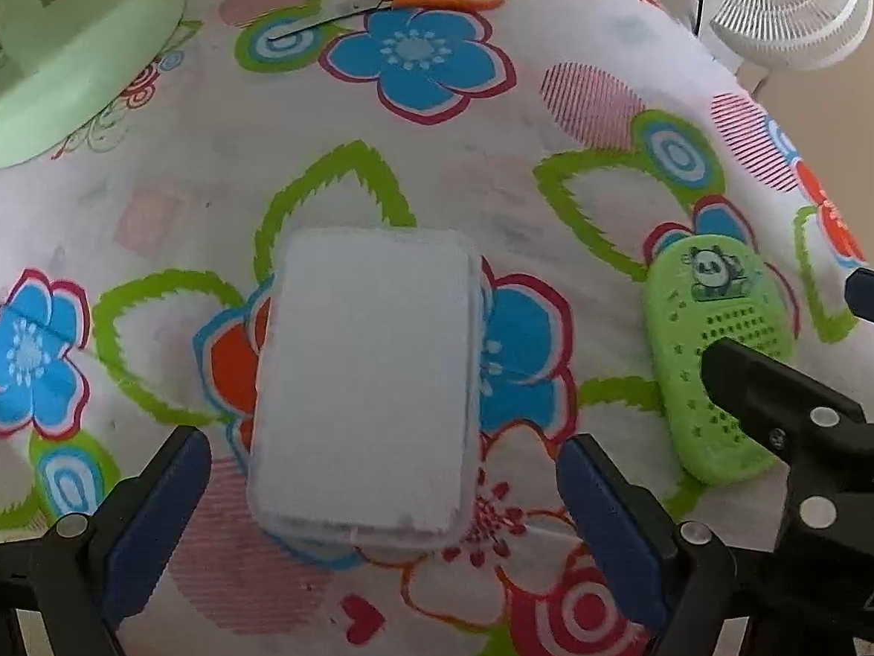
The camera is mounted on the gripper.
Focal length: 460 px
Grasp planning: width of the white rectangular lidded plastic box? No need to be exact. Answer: 2 inches
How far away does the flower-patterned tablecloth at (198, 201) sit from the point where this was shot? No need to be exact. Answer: 7 inches
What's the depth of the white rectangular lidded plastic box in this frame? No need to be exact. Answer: 4 inches
